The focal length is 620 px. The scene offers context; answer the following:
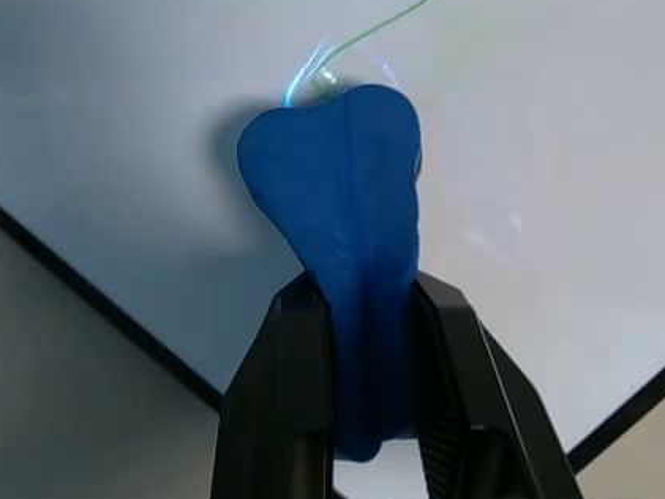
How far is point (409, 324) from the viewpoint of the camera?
12.0 centimetres

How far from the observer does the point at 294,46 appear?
157 mm

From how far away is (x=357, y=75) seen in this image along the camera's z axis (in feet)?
0.515

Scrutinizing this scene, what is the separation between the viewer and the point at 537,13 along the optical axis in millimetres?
148

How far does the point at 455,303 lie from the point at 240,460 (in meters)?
0.052

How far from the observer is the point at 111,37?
0.163 metres

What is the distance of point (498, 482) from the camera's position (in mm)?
85

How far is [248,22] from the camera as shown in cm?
15.7

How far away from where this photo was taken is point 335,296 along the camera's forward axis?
0.388 feet

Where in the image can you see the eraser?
(346, 210)

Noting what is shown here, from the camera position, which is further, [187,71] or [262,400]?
[187,71]

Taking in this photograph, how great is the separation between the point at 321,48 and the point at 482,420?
0.105 m

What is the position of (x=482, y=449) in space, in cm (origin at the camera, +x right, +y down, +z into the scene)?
(2.1, 2.8, 8.6)

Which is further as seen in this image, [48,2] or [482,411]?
[48,2]

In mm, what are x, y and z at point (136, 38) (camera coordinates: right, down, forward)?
(-50, -54, 162)

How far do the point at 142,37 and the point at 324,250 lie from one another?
0.082 metres

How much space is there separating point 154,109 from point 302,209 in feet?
0.214

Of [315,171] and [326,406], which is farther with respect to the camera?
[315,171]
